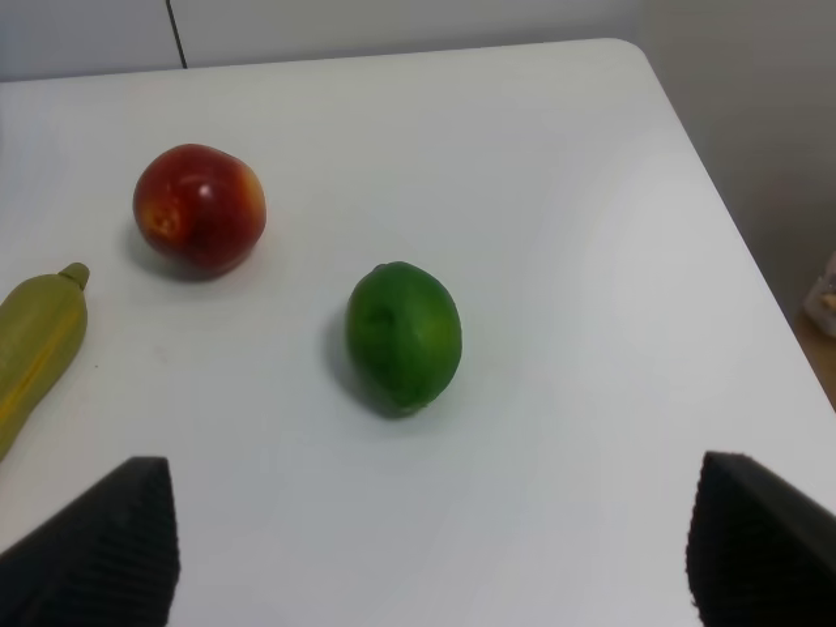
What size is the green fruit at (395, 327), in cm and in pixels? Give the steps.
Actual size ≈ 7.7 cm
Opposite edges: (357, 284), (446, 385)
Size in the image = √((446 - 357)² + (385 - 284)²) = 135 px
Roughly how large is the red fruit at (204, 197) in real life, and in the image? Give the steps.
Actual size ≈ 7.5 cm
Opposite edges: (171, 259), (228, 155)
Size in the image = √((228 - 171)² + (259 - 155)²) = 119 px
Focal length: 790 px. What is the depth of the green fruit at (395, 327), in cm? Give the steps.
Depth = focal length × actual size / size in the image = 790 × 7.7 / 135 = 45.1 cm
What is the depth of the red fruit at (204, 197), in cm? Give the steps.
Depth = focal length × actual size / size in the image = 790 × 7.5 / 119 = 49.8 cm
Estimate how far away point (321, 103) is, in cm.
65.7
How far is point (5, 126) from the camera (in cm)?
63.3
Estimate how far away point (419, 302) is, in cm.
43.4
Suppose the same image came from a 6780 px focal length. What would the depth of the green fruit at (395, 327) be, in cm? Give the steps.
Depth = focal length × actual size / size in the image = 6780 × 7.7 / 135 = 386.7 cm
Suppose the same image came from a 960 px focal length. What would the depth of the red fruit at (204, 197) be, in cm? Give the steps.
Depth = focal length × actual size / size in the image = 960 × 7.5 / 119 = 60.5 cm
